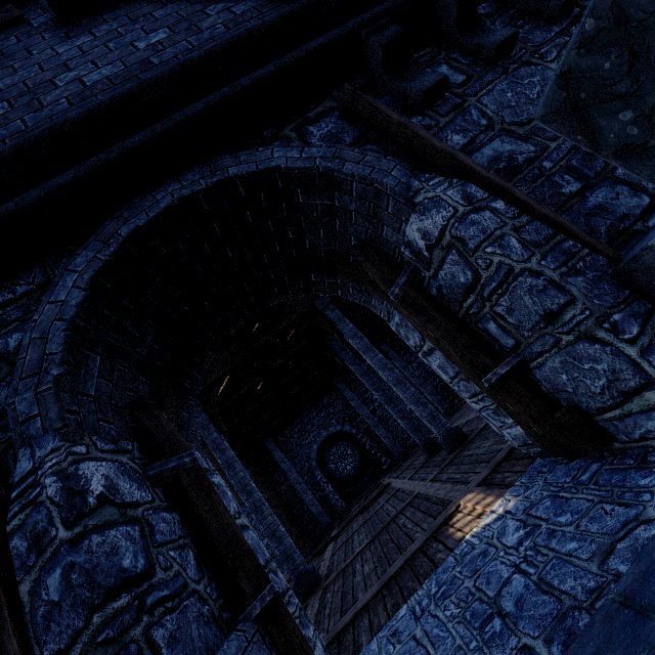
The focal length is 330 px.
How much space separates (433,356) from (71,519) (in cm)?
349

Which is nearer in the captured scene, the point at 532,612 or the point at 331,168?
the point at 532,612

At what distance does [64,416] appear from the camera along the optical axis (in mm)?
2031

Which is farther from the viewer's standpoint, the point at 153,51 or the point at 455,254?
the point at 153,51

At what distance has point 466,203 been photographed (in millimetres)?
2303

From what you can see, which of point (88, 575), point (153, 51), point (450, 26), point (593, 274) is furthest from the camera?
point (450, 26)

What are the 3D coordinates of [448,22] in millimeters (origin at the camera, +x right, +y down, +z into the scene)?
(1227, -3092, 3314)

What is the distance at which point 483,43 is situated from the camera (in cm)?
319

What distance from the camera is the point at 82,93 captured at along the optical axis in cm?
267

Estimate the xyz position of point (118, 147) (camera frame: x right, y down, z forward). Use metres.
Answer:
(-1.57, -1.35, 2.46)

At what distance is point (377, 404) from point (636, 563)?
18.5 meters

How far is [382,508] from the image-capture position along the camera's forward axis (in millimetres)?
9359

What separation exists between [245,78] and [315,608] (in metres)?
7.52

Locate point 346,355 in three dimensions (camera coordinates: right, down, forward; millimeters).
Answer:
(675, 1004, 11680)

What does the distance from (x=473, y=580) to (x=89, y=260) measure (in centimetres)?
385

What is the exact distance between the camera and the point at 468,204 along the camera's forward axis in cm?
230

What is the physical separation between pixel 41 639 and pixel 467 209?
3245 millimetres

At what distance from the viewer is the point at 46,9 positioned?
3.22 m

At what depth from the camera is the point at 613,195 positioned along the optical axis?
98.5 inches

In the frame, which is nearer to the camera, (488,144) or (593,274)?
(593,274)

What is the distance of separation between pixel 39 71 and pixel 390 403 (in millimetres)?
10433

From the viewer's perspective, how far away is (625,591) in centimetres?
151

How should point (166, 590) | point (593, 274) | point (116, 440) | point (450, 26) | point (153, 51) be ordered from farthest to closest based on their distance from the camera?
1. point (450, 26)
2. point (153, 51)
3. point (116, 440)
4. point (593, 274)
5. point (166, 590)
